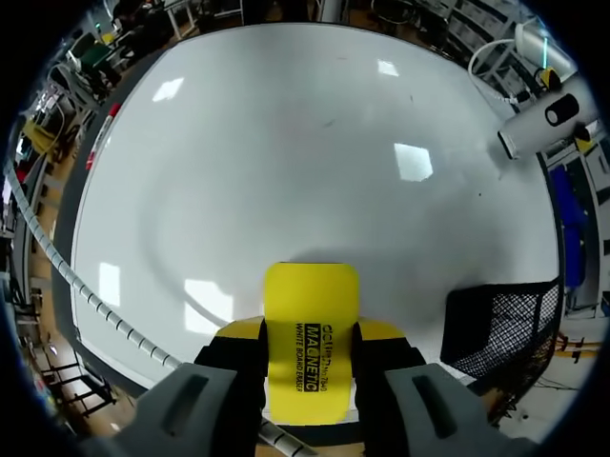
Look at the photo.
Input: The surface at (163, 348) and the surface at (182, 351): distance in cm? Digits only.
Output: 2
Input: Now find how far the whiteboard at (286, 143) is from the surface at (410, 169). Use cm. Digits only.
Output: 12
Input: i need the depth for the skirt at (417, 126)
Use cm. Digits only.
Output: No skirt in this image.
